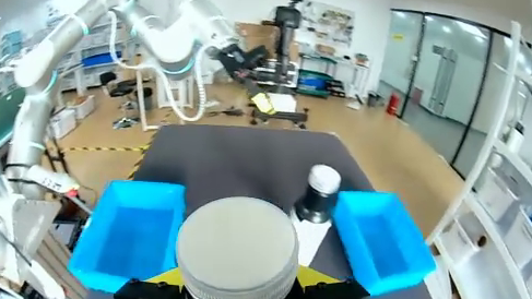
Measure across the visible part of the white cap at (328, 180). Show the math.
Physical span ≈ 4.6 cm
Opposite edges: (310, 171), (339, 186)
Span in pixels = √((339 - 310)² + (186 - 171)²) = 33 px
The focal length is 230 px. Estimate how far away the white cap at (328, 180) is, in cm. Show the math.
Distance from the camera = focal length × physical span / span in pixels = 230 × 4.6 / 33 = 32.1 cm
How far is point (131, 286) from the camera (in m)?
0.078
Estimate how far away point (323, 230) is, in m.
0.345
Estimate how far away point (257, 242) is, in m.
0.074
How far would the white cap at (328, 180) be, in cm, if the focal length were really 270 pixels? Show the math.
Distance from the camera = focal length × physical span / span in pixels = 270 × 4.6 / 33 = 37.6 cm
